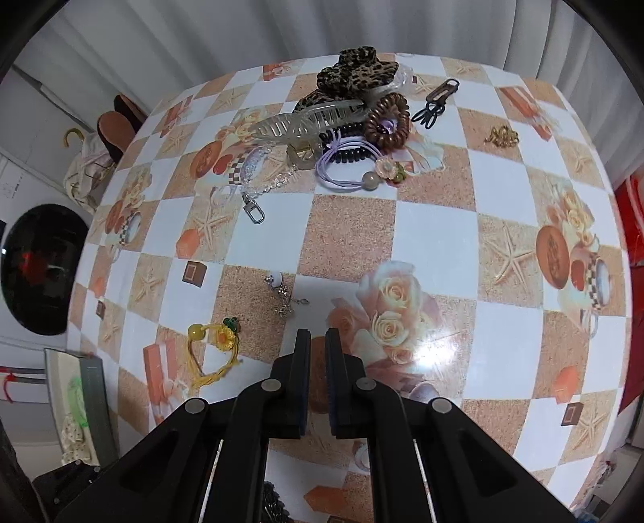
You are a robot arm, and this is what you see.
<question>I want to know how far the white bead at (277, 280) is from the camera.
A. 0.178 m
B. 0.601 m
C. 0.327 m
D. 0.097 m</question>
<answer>A. 0.178 m</answer>
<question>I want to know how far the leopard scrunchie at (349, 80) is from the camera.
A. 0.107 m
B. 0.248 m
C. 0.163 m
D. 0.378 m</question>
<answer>C. 0.163 m</answer>
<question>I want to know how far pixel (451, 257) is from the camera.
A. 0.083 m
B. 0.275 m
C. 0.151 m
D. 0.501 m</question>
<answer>C. 0.151 m</answer>
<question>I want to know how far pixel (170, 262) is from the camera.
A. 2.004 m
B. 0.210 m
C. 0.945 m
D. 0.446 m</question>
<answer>B. 0.210 m</answer>
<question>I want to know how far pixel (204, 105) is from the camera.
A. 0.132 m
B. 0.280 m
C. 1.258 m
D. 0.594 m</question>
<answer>B. 0.280 m</answer>
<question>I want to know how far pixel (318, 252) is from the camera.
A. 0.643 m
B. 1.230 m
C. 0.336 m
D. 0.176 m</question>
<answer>D. 0.176 m</answer>
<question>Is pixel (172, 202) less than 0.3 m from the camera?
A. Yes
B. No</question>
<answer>A. Yes</answer>
